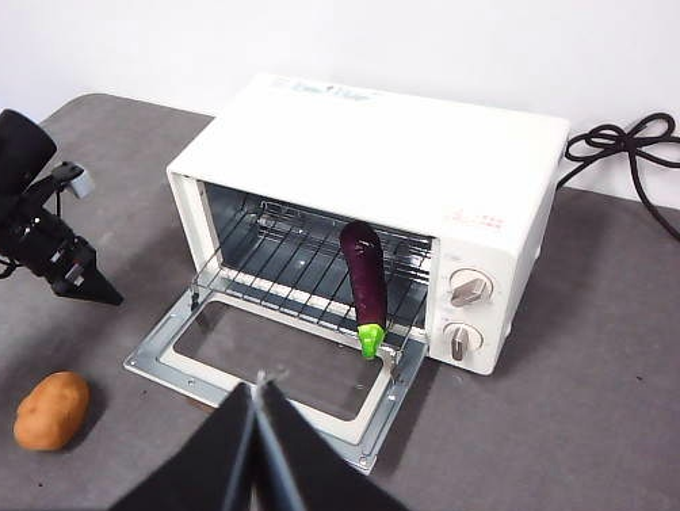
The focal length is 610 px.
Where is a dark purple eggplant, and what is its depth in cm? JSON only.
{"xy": [359, 240], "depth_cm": 63.4}
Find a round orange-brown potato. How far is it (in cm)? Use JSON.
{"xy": [52, 410], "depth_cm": 63.3}
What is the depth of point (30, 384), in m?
0.724
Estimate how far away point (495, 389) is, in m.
0.643
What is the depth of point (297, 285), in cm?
74.0
